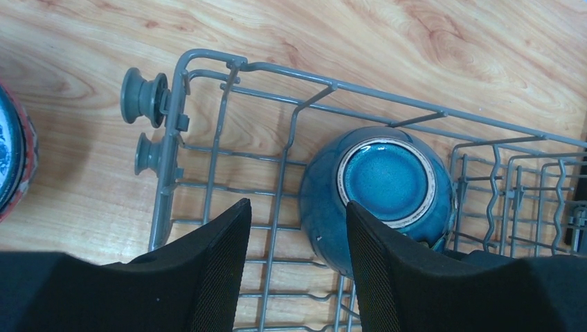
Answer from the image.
Is it the surface at <12, 145> or the surface at <503, 208> that's closer to the camera? Reply in plain English. -> The surface at <12, 145> is the nearer one.
Judging from the image, how far is the surface at <138, 165> from the surface at <503, 208>? Use cm. Reply in plain English. -> Around 37.7 centimeters, point to point.
I want to know how far the surface at <570, 120> is from the camera. Use cm. Reply in plain English. -> 37.9 centimeters or so.
From where the camera is, is the surface at <138, 165> the more distant one compared to the surface at <517, 90>? Write 1 for yes and 0 for no. -> 0
What's farther from the viewpoint: the surface at <178, 271> or the surface at <131, 106>? Reply in plain English. -> Probably the surface at <131, 106>.
